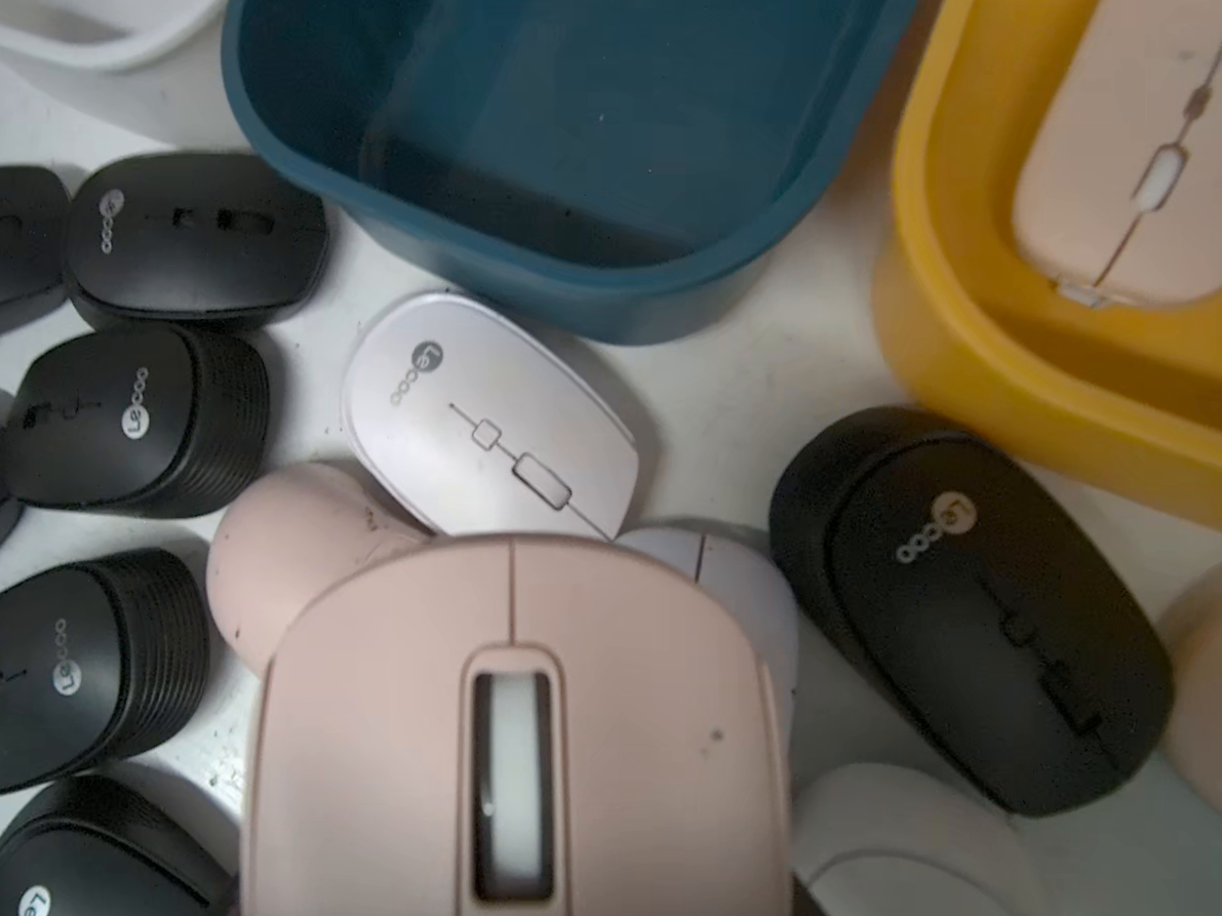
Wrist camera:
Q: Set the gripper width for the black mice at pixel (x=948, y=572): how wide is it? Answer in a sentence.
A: Edge to edge, the black mice at pixel (x=948, y=572) spans 5.7 centimeters.
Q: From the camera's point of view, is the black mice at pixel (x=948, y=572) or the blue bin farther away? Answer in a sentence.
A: Out of the blue bin and the black mice at pixel (x=948, y=572), the one further from the camera is the blue bin.
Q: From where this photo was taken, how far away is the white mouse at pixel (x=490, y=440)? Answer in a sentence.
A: The white mouse at pixel (x=490, y=440) is at a depth of 19.1 centimeters.
